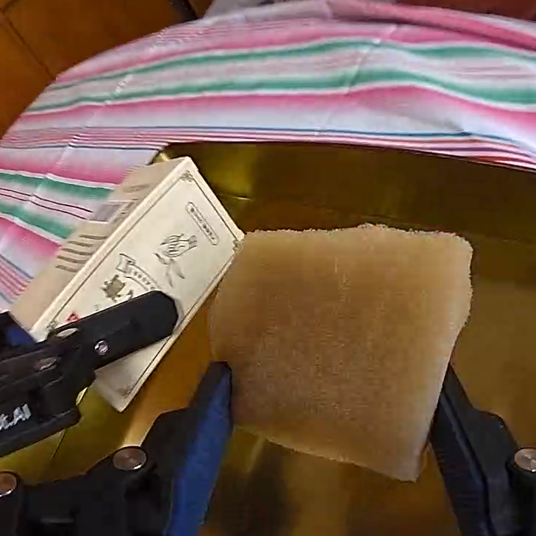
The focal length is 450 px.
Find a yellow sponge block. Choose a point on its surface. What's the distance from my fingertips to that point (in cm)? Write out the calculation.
Where the fingertips would meet: at (331, 375), depth ≈ 12.9 cm
Yellow sponge block: at (336, 329), depth ≈ 9.6 cm
Forward = object depth − fingertip depth = 9.6 − 12.9 = -3.3 cm
Right of the fingertips ≈ 0.1 cm
Down from the fingertips ≈ -2.0 cm
Total distance = √(forward² + right² + down²) = √((-3.3)² + 0.1² + (-2.0)²) = 3.9 cm
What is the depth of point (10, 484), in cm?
6.1
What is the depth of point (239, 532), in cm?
17.6
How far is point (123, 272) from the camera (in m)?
0.162
